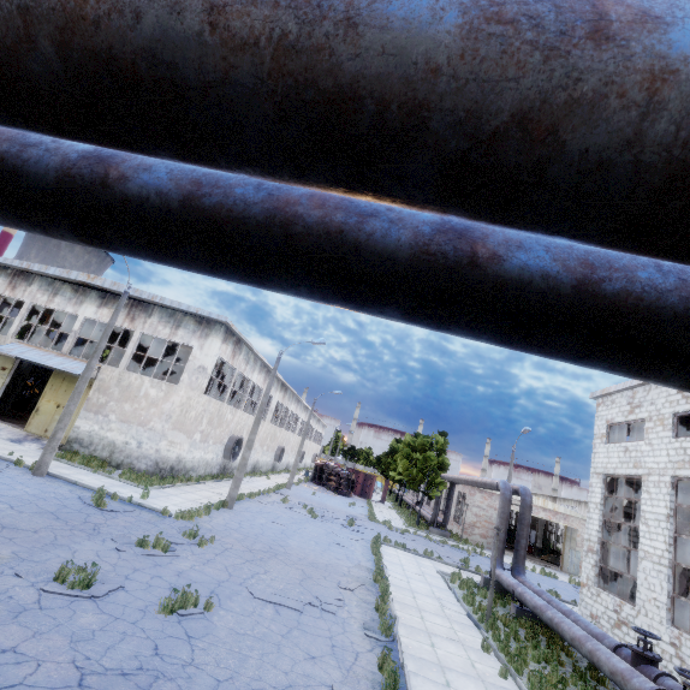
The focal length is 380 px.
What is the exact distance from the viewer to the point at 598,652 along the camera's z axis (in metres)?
10.5

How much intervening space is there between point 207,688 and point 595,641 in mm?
10692

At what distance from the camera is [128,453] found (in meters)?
22.1

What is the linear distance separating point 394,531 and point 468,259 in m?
31.6

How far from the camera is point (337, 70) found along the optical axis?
89 centimetres

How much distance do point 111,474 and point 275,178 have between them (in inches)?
905

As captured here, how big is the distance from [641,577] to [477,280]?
791 inches

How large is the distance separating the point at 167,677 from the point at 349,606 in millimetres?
6699

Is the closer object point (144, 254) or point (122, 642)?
point (144, 254)

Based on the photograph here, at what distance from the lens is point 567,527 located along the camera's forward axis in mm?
35849

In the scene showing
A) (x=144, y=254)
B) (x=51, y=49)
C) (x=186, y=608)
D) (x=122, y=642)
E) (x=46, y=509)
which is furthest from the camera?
(x=46, y=509)

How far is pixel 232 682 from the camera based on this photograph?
264 inches

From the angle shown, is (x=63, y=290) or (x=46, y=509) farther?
(x=63, y=290)

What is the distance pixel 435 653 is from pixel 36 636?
9110 millimetres

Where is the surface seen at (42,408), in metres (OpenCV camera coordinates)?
(-18.30, 3.79, 23.13)

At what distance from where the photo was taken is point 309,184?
3.86 feet

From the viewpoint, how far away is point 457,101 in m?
0.87

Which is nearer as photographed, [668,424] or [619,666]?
[619,666]

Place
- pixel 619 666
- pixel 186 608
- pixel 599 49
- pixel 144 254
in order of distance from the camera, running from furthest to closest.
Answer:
pixel 619 666
pixel 186 608
pixel 144 254
pixel 599 49

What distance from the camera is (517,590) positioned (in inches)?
619

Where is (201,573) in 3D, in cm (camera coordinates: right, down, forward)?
(-406, 644, 1088)

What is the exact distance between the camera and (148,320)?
967 inches

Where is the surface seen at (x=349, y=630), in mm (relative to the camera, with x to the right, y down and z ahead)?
(100, 7427, 10127)
